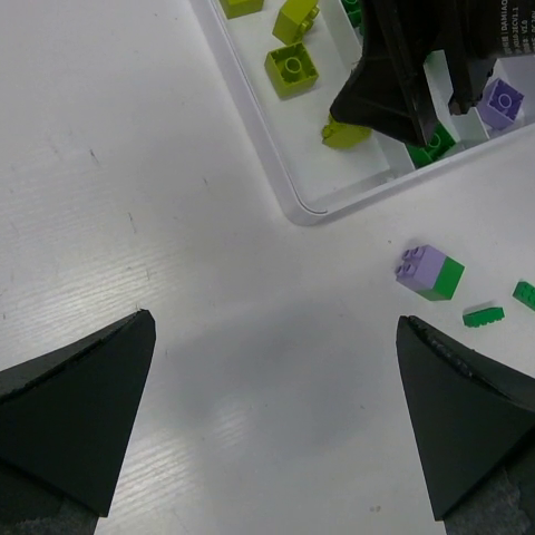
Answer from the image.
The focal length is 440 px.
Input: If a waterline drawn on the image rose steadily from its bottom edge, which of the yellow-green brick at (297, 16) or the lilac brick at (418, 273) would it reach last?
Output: the yellow-green brick
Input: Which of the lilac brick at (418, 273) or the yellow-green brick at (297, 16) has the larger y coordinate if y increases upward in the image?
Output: the yellow-green brick
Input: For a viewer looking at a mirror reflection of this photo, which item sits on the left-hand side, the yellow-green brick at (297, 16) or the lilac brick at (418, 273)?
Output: the lilac brick
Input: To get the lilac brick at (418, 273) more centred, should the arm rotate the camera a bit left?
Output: no
